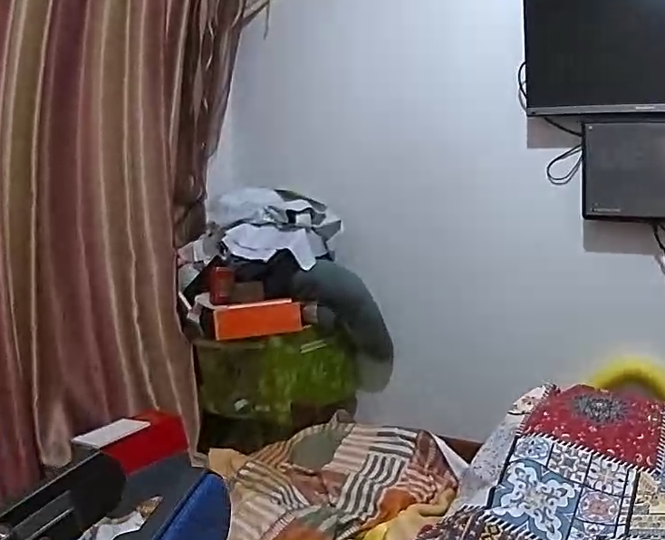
### So how far away from us is the spot at column 165, row 524 in this picture?
0.10 m.

### What's the range from the camera to the spot at column 379, row 320?
1.91 m.

### What's the distance from my viewpoint to the spot at column 370, row 35?
1.97 m.

### The spot at column 9, row 372 from the spot at column 71, row 134, distance?
0.81 m.

### What's the camera's distance to the spot at column 139, row 27?
1.96 m.

### Is the separation between the spot at column 9, row 372 and the camera under 3 m?
Yes.

### Tell me how far into the scene the spot at column 451, row 349 sits, measured from the camera.
1.86 m.

